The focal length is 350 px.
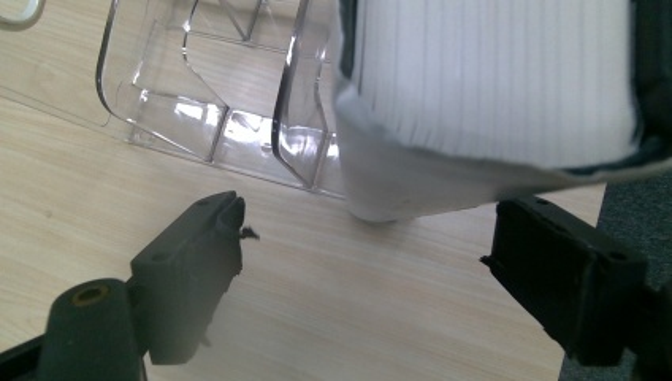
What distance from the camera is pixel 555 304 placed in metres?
0.075

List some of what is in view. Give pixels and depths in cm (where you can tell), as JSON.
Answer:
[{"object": "rack", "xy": [206, 103], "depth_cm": 27.1}, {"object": "block", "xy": [492, 80]}]

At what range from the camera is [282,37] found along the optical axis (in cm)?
27.1

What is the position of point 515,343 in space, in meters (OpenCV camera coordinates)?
(0.122, 0.104, 0.231)

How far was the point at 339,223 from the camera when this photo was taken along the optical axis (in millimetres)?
251

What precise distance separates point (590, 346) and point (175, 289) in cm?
8.2

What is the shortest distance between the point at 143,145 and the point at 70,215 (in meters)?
0.080

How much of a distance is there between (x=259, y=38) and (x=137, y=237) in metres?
0.182

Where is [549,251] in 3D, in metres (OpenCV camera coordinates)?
(0.048, 0.014, 0.077)

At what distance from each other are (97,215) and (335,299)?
7.78 inches

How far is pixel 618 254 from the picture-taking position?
66 mm

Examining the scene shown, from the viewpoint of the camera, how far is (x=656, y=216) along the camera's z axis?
843 mm

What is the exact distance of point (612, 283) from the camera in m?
0.065

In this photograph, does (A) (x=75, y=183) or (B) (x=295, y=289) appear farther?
(A) (x=75, y=183)

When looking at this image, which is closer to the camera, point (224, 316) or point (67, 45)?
point (224, 316)

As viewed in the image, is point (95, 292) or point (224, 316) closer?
point (95, 292)

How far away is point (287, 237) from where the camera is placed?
9.98 inches

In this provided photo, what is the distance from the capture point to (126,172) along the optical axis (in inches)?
10.68
